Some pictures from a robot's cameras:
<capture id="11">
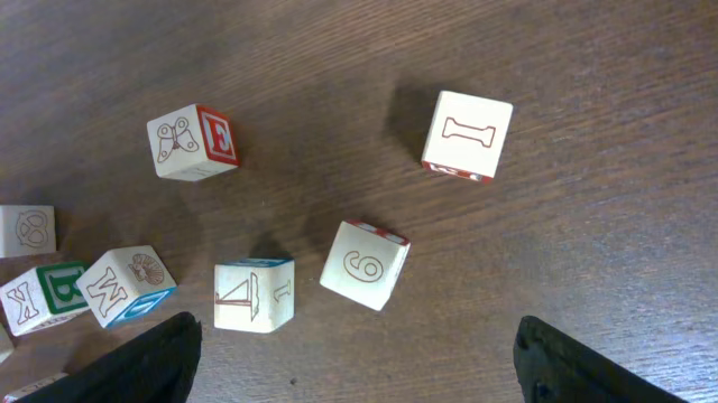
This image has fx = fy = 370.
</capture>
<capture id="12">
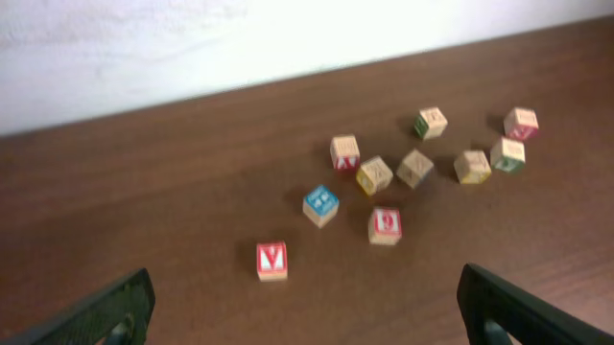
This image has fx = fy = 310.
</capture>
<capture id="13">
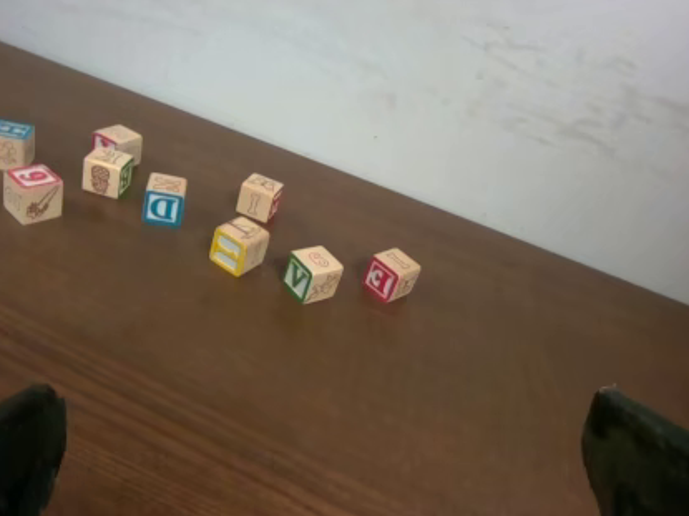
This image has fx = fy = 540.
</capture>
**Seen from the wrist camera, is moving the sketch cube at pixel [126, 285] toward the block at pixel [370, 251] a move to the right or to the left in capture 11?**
right

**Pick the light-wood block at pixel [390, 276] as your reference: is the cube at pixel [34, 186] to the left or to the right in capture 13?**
left

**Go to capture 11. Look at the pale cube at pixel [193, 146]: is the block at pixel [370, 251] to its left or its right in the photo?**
right

